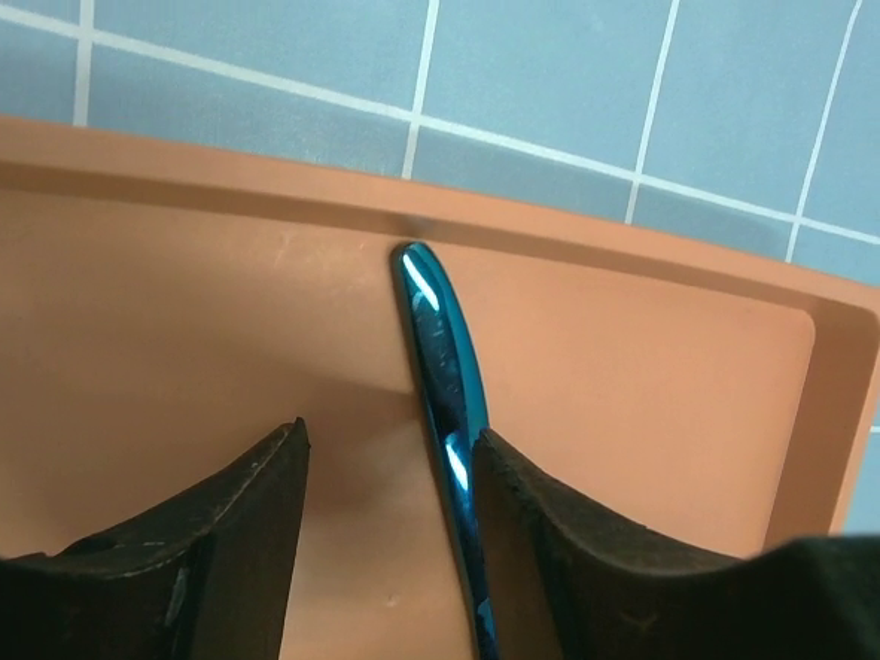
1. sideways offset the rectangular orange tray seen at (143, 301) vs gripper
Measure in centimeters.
5 centimeters to the left.
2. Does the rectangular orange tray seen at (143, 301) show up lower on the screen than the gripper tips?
No.
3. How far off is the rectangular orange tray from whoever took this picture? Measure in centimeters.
About 13 centimeters.
